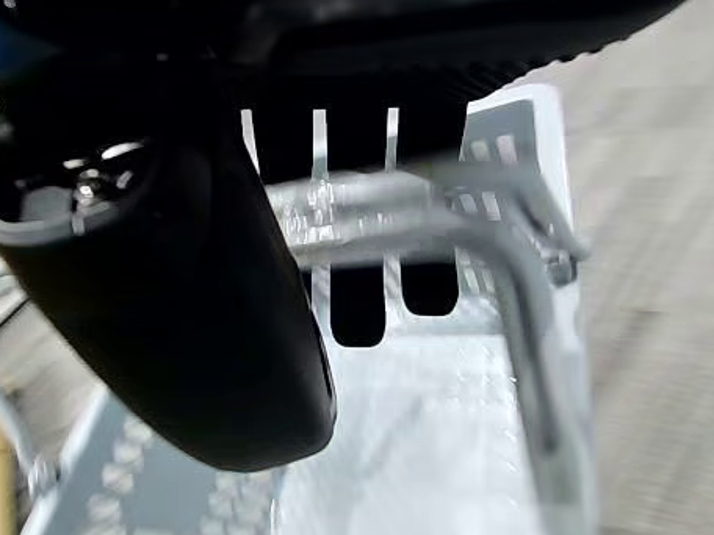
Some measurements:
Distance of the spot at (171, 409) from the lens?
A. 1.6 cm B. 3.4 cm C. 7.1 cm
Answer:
C.
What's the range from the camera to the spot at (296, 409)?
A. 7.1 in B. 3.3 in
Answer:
B.
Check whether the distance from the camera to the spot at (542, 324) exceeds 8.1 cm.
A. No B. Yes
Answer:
B.
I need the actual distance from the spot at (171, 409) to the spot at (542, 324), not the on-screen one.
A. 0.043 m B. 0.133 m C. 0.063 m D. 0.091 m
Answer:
B.
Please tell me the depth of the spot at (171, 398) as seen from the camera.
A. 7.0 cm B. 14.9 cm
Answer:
A.
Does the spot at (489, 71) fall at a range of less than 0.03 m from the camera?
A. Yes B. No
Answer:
B.
